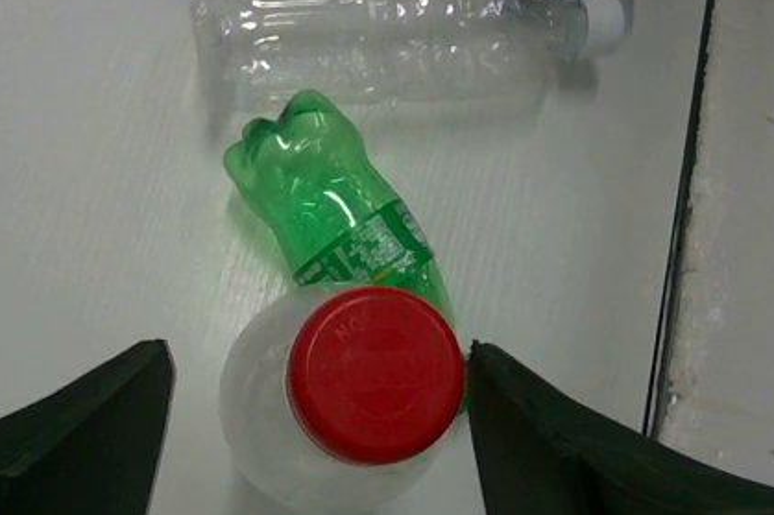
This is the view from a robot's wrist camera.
[request] Tool tip moves 300mm along its heading. Still short of the green bottle @ (298, 168) afterwards? Write 1 for yes and 0 for no.
[reply] 0
[request] How far left or right should I steer the arm to line up with the white cap @ (606, 17)?
[reply] 138mm right
[request] Which way, and how far, should the hand shift sideways to be centered on the green bottle @ (298, 168)?
[reply] 12mm left
[request] For the next grasp on the red cap @ (377, 368), shift left or shift right?
[reply] right
[request] Robot, how far forward along the approach axis is the white cap @ (606, 17) from your fingertips?
[reply] 244mm
